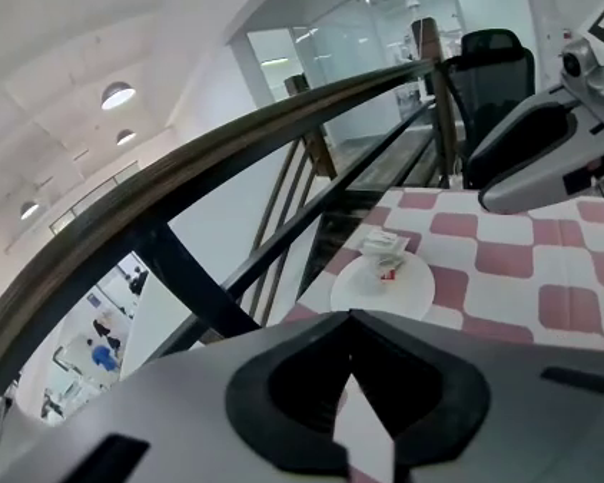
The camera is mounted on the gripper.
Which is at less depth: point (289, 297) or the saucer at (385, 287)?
the saucer at (385, 287)
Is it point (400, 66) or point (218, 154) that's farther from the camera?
point (400, 66)
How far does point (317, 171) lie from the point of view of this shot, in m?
2.34m
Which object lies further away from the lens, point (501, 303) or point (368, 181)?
point (368, 181)
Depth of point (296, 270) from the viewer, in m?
2.34m
